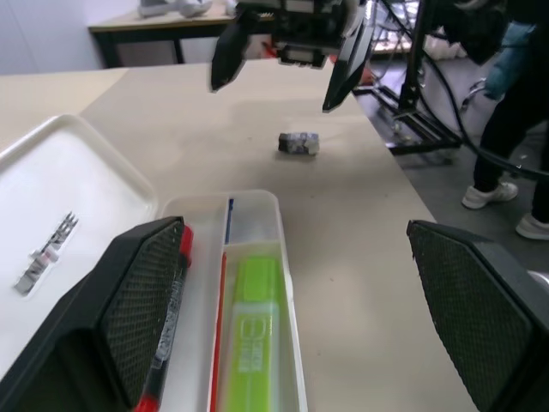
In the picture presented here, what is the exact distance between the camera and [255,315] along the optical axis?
0.561ft

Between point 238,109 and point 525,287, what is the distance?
1.393 feet

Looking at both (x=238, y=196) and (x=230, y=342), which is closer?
(x=230, y=342)

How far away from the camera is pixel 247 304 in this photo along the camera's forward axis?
0.18 metres

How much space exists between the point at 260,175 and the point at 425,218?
14.5 centimetres

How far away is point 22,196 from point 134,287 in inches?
5.39

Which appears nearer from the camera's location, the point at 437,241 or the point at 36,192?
the point at 437,241

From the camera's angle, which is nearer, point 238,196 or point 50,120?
point 50,120

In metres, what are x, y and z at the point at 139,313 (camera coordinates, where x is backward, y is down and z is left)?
(-0.070, 0.022, 0.028)

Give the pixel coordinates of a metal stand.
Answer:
(413,103)

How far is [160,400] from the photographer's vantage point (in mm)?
145

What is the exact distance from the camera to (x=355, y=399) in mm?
152

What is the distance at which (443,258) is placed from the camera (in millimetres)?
83

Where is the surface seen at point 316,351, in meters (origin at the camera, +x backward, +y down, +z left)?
(-0.174, 0.075, -0.023)

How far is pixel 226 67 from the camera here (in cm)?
21.6

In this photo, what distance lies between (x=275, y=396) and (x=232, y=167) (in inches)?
8.83

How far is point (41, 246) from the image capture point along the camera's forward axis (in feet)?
0.53

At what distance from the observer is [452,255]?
0.08m
